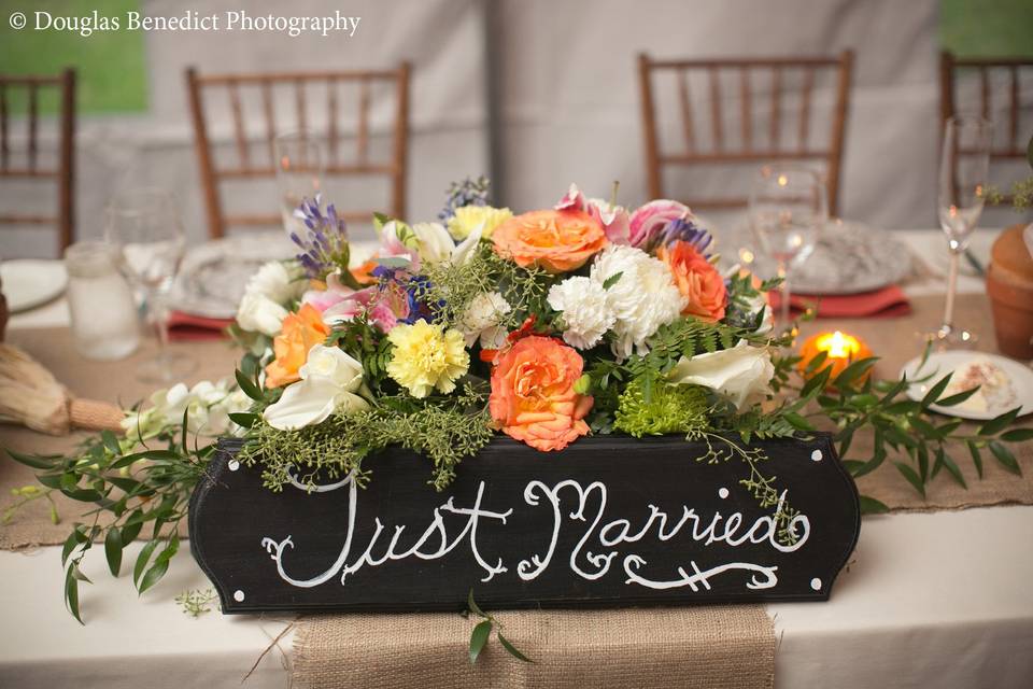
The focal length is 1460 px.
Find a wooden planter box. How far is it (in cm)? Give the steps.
Location: (528, 531)
Edge pixels: (195, 542), (857, 520)
Apparent span = √((857 − 195)² + (542 − 520)²) = 662 px
Real span ≈ 52.0 cm
Depth = focal length × real span ÷ apparent span = 1460 × 52.0 ÷ 662 = 114.7 cm
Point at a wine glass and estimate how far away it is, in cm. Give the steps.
Location: (961, 202)
Edge pixels: (948, 342), (970, 116)
Apparent span = √((970 − 948)² + (342 − 116)²) = 227 px
Real span ≈ 22.2 cm
Depth = focal length × real span ÷ apparent span = 1460 × 22.2 ÷ 227 = 142.8 cm
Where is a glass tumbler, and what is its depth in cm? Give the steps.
Location: (100, 303)
Edge pixels: (84, 241), (113, 359)
Apparent span = √((113 − 84)² + (359 − 241)²) = 122 px
Real span ≈ 12.4 cm
Depth = focal length × real span ÷ apparent span = 1460 × 12.4 ÷ 122 = 148.4 cm
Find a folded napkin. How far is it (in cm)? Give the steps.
Location: (851, 304)
Edge pixels: (770, 301), (910, 305)
Apparent span = √((910 − 770)² + (305 − 301)²) = 140 px
Real span ≈ 14.9 cm
Depth = focal length × real span ÷ apparent span = 1460 × 14.9 ÷ 140 = 155.4 cm
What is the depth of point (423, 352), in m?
1.133
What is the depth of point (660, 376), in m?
1.138
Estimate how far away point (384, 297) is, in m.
1.186
